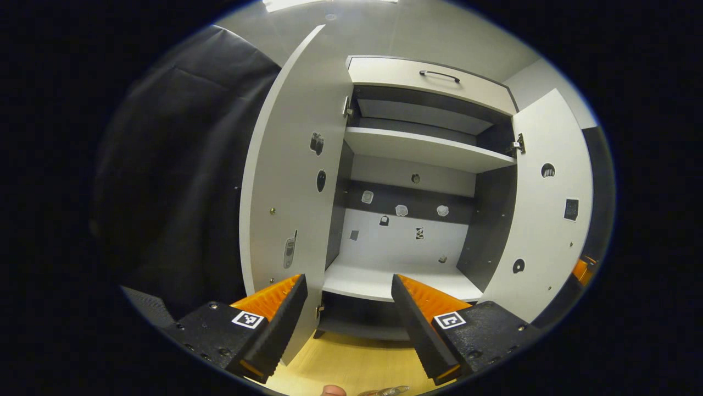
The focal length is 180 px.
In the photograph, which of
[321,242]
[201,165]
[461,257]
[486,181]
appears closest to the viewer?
[321,242]

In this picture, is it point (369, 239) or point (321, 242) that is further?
point (369, 239)

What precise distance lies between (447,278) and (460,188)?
377mm

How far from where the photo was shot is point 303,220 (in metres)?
0.253

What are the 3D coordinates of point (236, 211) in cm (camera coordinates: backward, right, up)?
(-59.6, -45.5, -4.8)

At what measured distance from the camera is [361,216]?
651mm

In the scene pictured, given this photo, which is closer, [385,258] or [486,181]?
[486,181]

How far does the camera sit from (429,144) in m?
0.397

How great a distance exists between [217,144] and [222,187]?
179 millimetres

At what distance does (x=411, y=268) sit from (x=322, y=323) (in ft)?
1.240

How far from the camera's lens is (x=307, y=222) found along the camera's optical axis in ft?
0.874

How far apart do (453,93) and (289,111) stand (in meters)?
0.409

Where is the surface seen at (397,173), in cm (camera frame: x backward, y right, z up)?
(-62.3, 17.3, 11.5)

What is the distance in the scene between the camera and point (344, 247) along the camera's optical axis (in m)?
0.667

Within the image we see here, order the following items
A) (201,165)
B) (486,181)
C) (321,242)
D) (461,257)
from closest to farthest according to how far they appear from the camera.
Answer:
(321,242)
(201,165)
(486,181)
(461,257)

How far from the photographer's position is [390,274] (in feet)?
1.722

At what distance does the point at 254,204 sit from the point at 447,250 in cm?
67.7

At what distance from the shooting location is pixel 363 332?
38.8 centimetres

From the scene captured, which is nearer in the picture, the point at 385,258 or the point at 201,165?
the point at 201,165

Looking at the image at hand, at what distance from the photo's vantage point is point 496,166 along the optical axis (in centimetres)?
40.0

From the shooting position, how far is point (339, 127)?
339mm

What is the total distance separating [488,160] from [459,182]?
0.695 ft

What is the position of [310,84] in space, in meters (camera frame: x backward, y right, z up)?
(-0.180, -0.053, 0.175)
